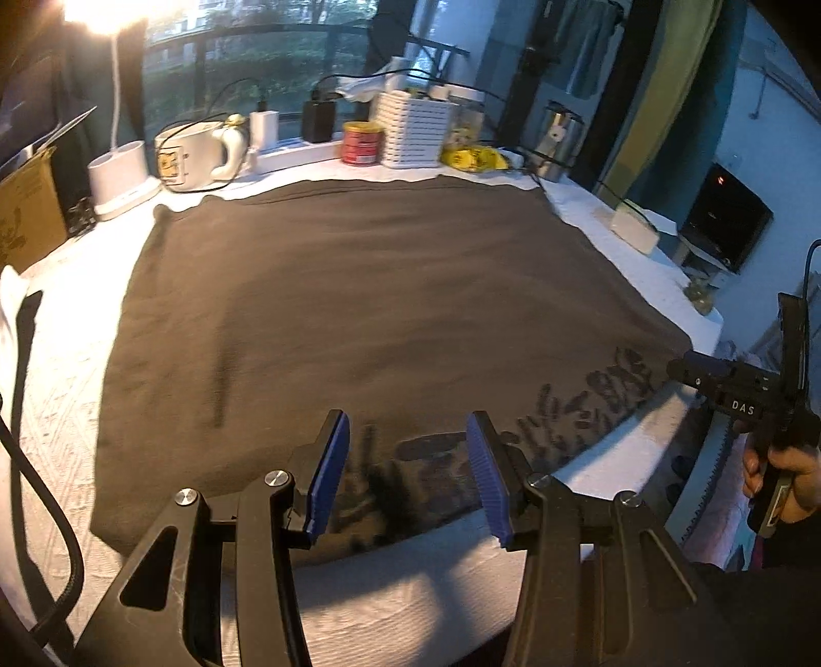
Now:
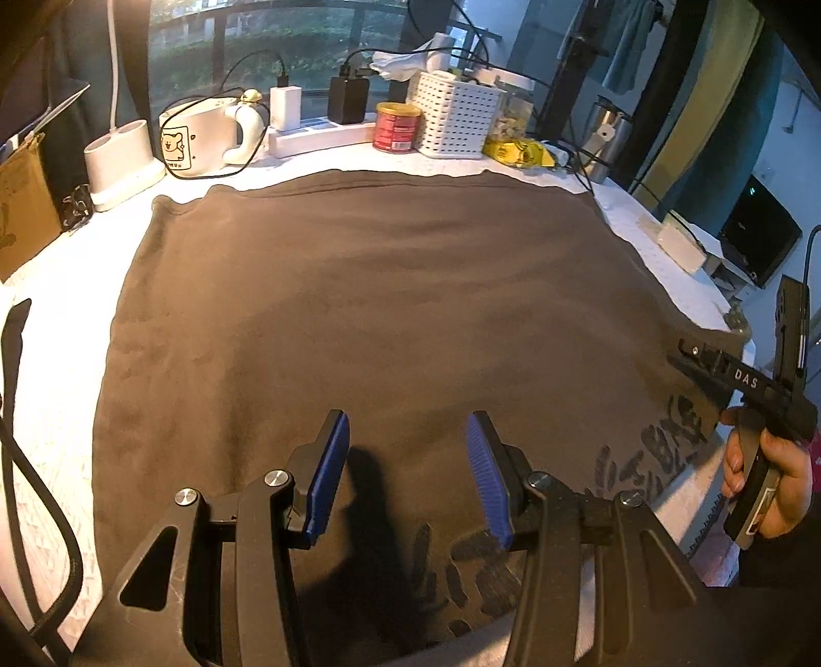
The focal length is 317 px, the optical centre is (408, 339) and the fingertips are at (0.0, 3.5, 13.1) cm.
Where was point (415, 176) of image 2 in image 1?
[377, 182]
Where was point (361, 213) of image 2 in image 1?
[332, 214]
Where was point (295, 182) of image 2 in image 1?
[275, 192]
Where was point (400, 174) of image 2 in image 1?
[364, 182]
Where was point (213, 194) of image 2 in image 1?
[205, 203]
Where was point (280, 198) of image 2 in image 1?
[263, 204]
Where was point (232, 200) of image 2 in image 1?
[222, 206]
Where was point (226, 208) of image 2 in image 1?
[217, 212]
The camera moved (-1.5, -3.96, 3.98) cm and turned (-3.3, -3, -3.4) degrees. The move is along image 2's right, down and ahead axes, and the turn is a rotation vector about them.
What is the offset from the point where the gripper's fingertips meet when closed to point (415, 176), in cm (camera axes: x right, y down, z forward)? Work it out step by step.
Match in image 1: (377, 182)
Lens distortion: too large to triangulate
Depth by eye ≈ 29.1 cm
Right of the camera ≈ 0.7 cm
Down from the camera ≈ -16.6 cm
From the fingertips = (right, down, depth) - fingertips = (0.7, -16.6, 29.1) - (0.0, 3.5, 13.1) = (0.7, -20.1, 16.0) cm
Would closing now pinch that exact spot? no
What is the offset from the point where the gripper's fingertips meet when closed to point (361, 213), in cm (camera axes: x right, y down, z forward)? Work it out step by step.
Match in image 1: (332, 214)
Lens distortion: too large to triangulate
Depth by eye ≈ 24.4 cm
Right of the camera ≈ -3.8 cm
Down from the camera ≈ -10.4 cm
From the fingertips = (right, down, depth) - fingertips = (-3.8, -10.4, 24.4) - (0.0, 3.5, 13.1) = (-3.8, -13.9, 11.3) cm
Would closing now pinch that exact spot? no
